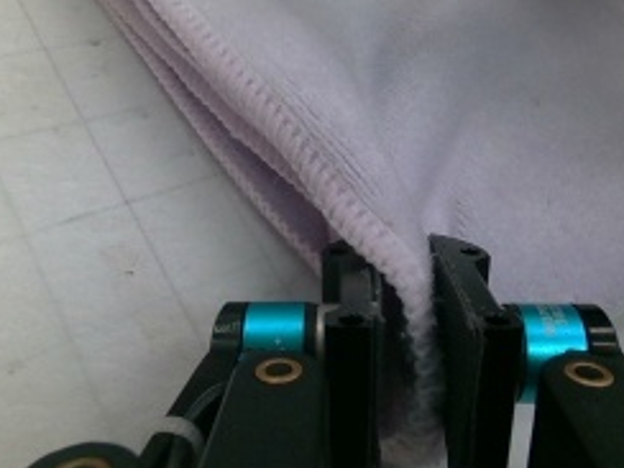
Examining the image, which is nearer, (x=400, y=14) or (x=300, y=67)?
(x=300, y=67)

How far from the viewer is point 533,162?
0.479 ft

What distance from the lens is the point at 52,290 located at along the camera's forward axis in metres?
0.104

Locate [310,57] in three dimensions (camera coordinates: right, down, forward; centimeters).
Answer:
(0.0, -3.6, 11.6)

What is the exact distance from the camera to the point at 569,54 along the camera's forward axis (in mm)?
179

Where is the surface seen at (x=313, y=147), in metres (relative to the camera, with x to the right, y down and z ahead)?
(0.000, -0.014, 0.094)

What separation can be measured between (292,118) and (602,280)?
0.084m

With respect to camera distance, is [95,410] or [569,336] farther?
[95,410]

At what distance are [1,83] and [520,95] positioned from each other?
0.135 meters

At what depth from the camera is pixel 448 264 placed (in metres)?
0.085

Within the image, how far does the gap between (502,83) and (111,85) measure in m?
0.108

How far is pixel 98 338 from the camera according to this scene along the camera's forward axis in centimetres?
10.0

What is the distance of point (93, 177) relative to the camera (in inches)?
4.69

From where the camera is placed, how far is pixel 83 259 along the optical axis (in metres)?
0.108

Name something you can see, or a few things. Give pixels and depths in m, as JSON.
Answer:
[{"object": "layered hem", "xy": [520, 93], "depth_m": 0.163}]

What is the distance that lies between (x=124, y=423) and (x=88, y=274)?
2.9 centimetres

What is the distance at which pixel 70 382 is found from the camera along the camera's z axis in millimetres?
95

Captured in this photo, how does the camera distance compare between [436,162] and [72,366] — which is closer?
[72,366]
